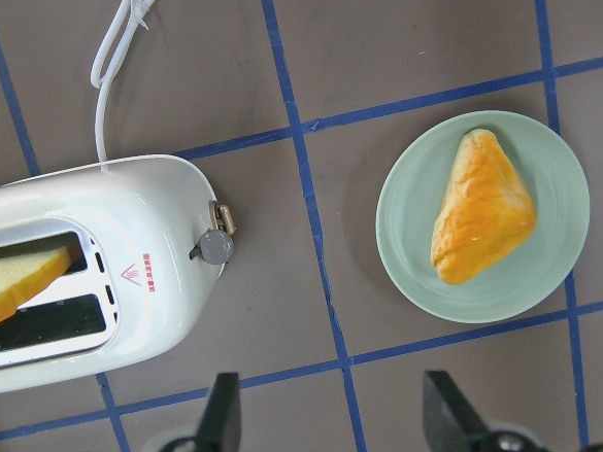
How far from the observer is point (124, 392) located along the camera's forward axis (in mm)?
494

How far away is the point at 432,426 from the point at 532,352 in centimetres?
41.6

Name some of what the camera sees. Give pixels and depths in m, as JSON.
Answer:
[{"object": "side lever", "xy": [223, 218], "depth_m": 0.410}]

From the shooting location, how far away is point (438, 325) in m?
0.489

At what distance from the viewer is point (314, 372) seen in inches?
19.54

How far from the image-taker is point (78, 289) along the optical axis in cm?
30.4

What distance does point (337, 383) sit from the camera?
499 millimetres

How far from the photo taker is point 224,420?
12.3 centimetres

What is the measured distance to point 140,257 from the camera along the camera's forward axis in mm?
295

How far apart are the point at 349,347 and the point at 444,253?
0.459 feet

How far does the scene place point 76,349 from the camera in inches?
12.36

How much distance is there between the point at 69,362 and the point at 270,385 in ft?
0.768

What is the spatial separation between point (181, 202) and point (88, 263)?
0.074 meters

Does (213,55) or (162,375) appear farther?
(162,375)

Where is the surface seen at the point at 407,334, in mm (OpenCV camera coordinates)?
(109, 111, 490)

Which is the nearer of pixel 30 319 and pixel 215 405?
pixel 215 405

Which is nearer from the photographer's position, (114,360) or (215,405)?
(215,405)

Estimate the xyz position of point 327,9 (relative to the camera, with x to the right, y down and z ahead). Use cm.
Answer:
(2.3, -19.2, 41.9)
